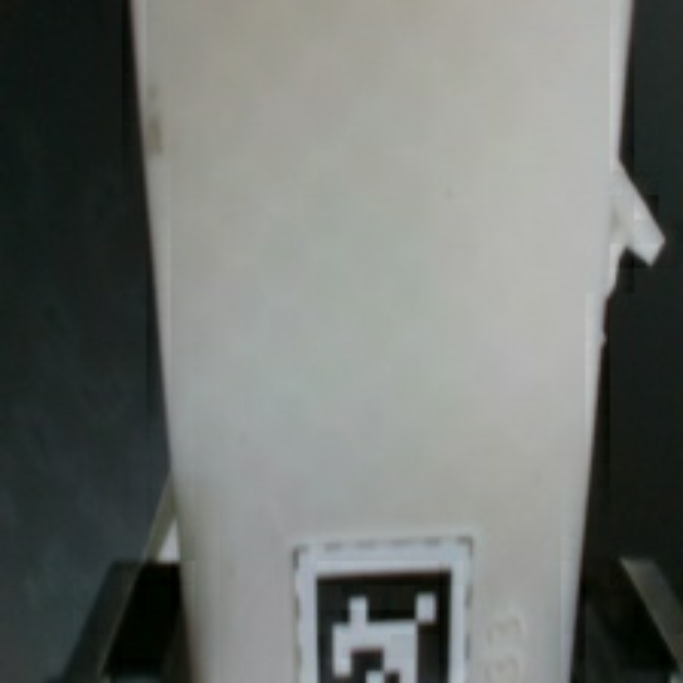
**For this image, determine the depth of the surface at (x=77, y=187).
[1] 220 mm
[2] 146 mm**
[1] 220 mm

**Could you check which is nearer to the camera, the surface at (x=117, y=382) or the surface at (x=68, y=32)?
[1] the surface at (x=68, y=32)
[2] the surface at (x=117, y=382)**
[1] the surface at (x=68, y=32)

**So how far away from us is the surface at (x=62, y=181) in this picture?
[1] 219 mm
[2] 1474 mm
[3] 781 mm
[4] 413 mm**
[1] 219 mm

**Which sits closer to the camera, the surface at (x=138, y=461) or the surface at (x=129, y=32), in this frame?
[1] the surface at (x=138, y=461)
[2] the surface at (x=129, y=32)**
[2] the surface at (x=129, y=32)

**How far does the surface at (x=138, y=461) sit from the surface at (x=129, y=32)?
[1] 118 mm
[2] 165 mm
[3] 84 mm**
[1] 118 mm

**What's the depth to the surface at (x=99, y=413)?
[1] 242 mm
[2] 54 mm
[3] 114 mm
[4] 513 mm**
[1] 242 mm

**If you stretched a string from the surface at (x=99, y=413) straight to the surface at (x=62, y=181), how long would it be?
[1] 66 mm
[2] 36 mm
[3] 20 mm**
[1] 66 mm

